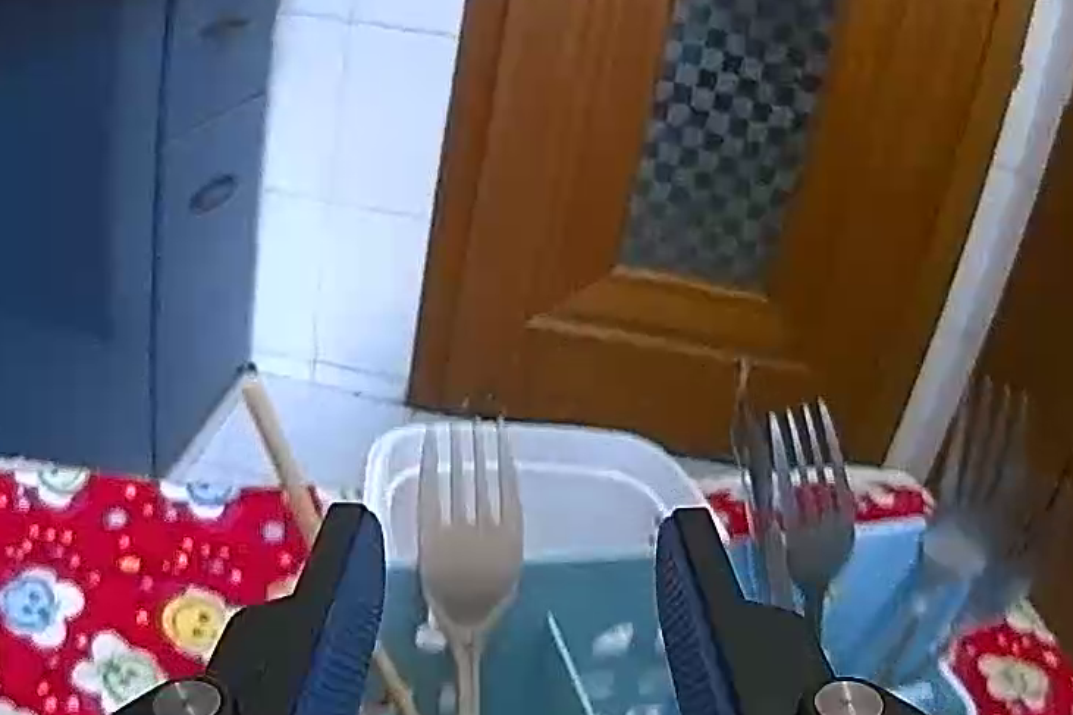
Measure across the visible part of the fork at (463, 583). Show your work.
Actual size: about 2.3 cm
Opposite edges: (420, 583), (517, 583)
Apparent size = 517 - 420 = 97 px
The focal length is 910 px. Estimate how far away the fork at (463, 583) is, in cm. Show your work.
Distance = focal length * actual size / apparent size = 910 * 2.3 / 97 = 21.6 cm
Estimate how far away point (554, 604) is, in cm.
22.9
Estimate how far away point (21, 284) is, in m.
0.756
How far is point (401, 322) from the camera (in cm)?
153.4
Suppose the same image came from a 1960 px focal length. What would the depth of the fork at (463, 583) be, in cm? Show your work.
Distance = focal length * actual size / apparent size = 1960 * 2.3 / 97 = 46.5 cm
